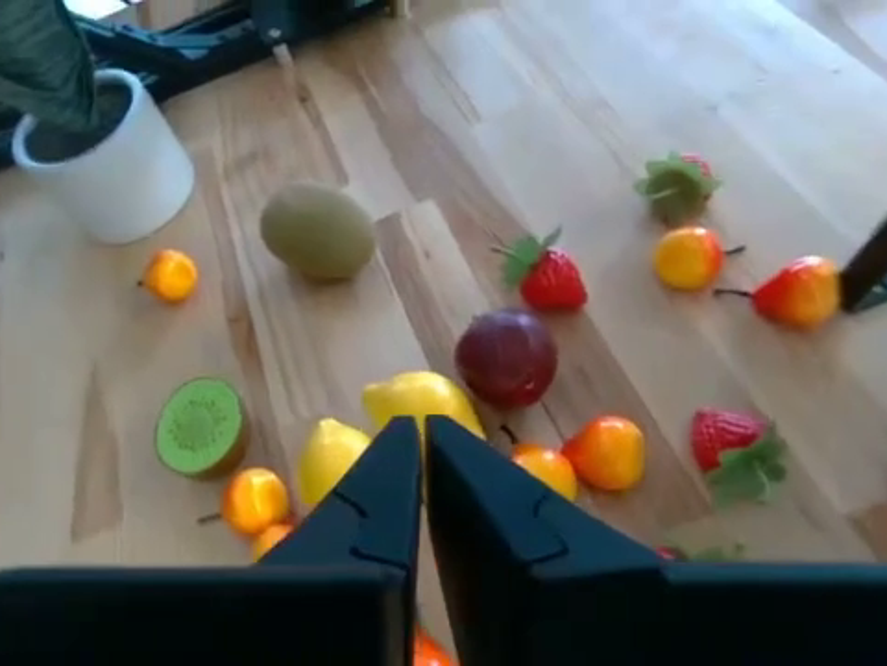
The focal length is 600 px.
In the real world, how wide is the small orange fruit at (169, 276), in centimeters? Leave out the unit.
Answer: 3.0
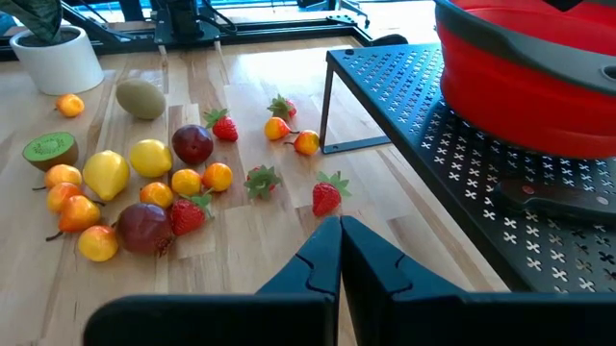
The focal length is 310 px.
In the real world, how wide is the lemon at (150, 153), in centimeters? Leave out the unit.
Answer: 4.5
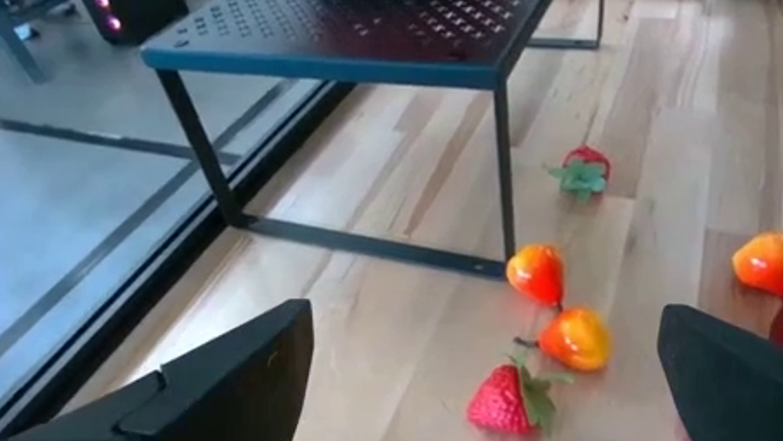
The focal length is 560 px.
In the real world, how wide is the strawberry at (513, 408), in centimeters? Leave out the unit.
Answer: 3.5
